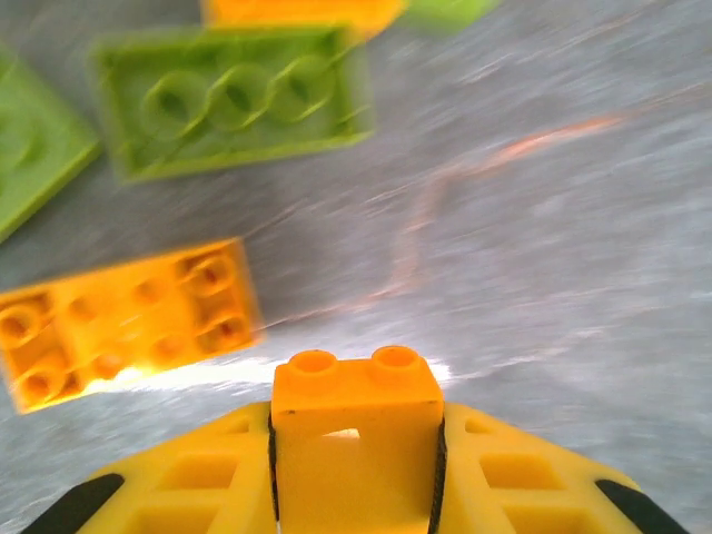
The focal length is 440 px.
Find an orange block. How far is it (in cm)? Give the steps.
Location: (145, 317)
Edge pixels: (112, 267), (140, 375)
Apparent size = √((140 − 112)² + (375 − 267)²) = 112 px
Physical size ≈ 3.0 cm
Distance from the camera = focal length × physical size / apparent size = 440 × 3.0 / 112 = 11.8 cm
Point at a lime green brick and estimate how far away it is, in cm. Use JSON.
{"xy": [206, 100], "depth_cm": 11.1}
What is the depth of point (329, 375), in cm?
7.9
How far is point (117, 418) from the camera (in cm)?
13.9
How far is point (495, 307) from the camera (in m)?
0.169
